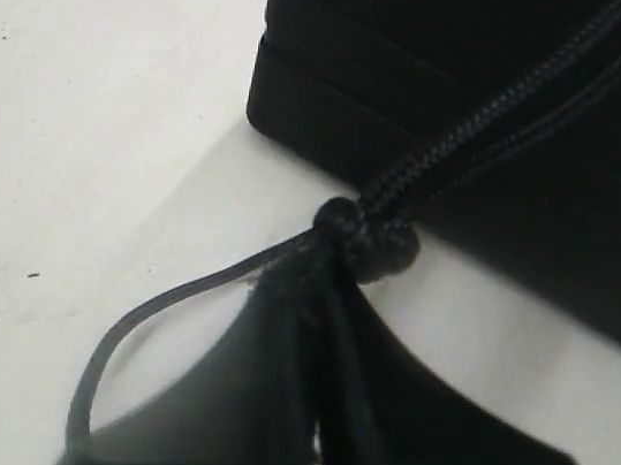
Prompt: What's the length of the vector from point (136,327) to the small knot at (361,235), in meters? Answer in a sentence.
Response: Going straight from point (136,327) to the small knot at (361,235) covers 0.184 meters.

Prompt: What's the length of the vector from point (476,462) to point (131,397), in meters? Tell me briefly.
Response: Going straight from point (476,462) to point (131,397) covers 0.235 meters.

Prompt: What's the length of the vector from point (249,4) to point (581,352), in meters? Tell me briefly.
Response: Going straight from point (249,4) to point (581,352) covers 0.275 meters.

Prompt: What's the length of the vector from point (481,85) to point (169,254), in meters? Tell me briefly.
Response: Going straight from point (481,85) to point (169,254) covers 0.169 meters.

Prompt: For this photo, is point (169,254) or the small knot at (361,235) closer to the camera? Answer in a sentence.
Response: For point (169,254) versus the small knot at (361,235), closer to the camera is the small knot at (361,235).

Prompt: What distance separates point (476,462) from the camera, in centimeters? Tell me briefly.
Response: From the lens, point (476,462) is about 5.5 centimeters away.

